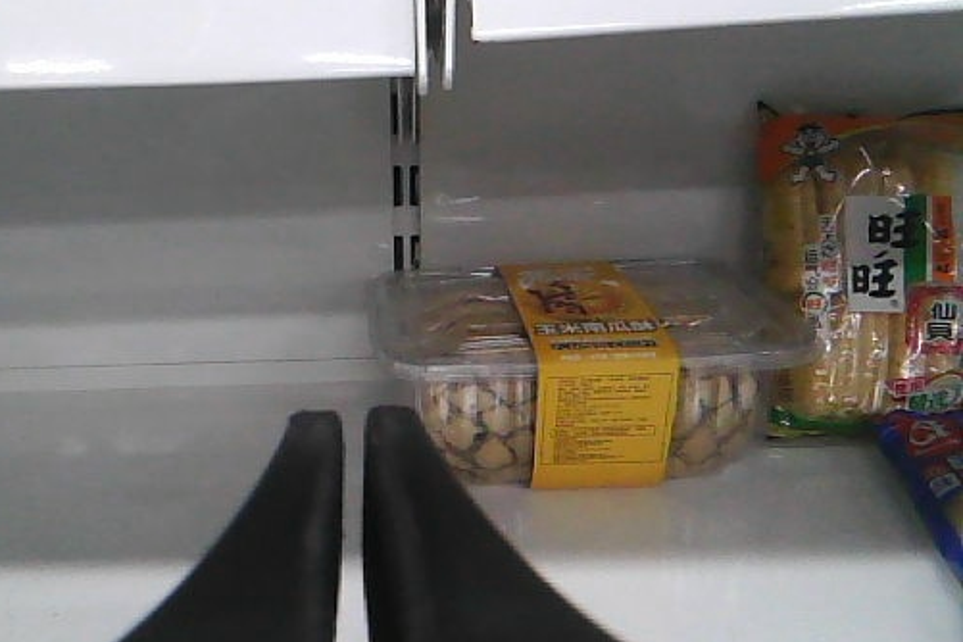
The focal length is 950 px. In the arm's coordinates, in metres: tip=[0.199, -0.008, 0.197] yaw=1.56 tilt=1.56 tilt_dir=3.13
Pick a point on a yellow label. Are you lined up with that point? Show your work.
Yellow label: pixel (606, 354)
Going straight down, the gripper lands at: (347, 482)
Gap right in the image ≈ 0.133 m
Gap up in the image ≈ 0.340 m
Image right, in the arm's axes = (cos(yaw), sin(yaw)) = (cos(1.56), sin(1.56)) = (0.011, 1.000)
Image up, in the arm's axes = (-sin(yaw), cos(yaw)) = (-1.000, 0.011)
Move = gap right × image right + gap up × image up = 0.133 × (0.011, 1.000) + 0.340 × (-1.000, 0.011) = (-0.339, 0.137) m
New position = tip + move = (0.199, -0.008) + (-0.339, 0.137) = (-0.140, 0.129) m
Length of the move = √((-0.339)² + 0.137²) = 0.366 m
Lined up (within 0.02 m)? 0.366 ≥ 0.02, so no
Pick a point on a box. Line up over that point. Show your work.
Box: pixel (448, 329)
Going straight down, the gripper lands at: (347, 482)
Gap right in the image ≈ 0.057 m
Gap up in the image ≈ 0.393 m
Image right, in the arm's axes = (cos(yaw), sin(yaw)) = (cos(1.56), sin(1.56)) = (0.011, 1.000)
Image up, in the arm's axes = (-sin(yaw), cos(yaw)) = (-1.000, 0.011)
Move = gap right × image right + gap up × image up = 0.057 × (0.011, 1.000) + 0.393 × (-1.000, 0.011) = (-0.392, 0.061) m
New position = tip + move = (0.199, -0.008) + (-0.392, 0.061) = (-0.193, 0.053) m
Length of the move = √((-0.392)² + 0.061²) = 0.397 m
Lined up before the move (within 0.02 m)? 0.397 ≥ 0.02, so no
